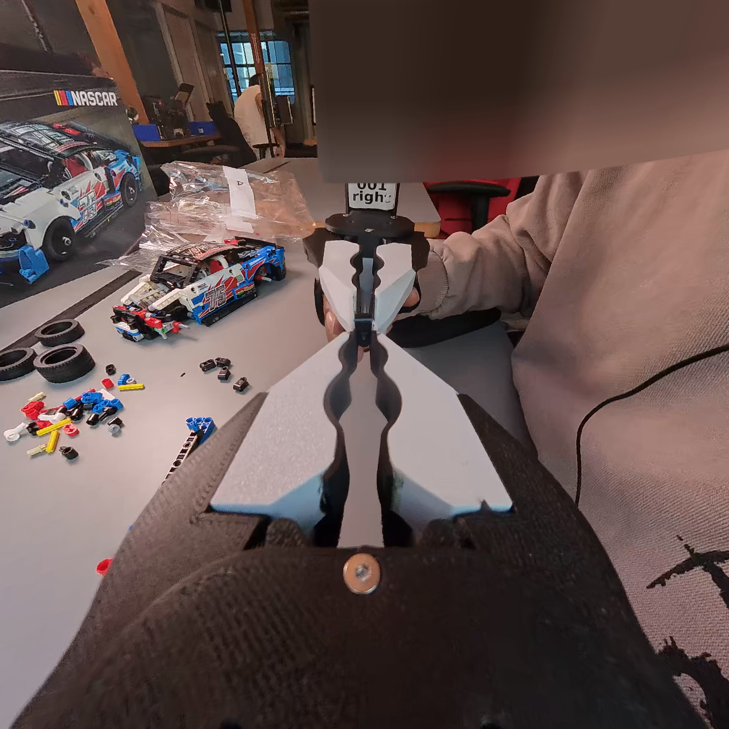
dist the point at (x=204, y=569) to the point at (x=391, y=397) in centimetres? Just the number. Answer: 6.4
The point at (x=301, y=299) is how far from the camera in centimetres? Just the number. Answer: 46.1
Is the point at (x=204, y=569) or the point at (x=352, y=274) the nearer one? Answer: point at (x=204, y=569)
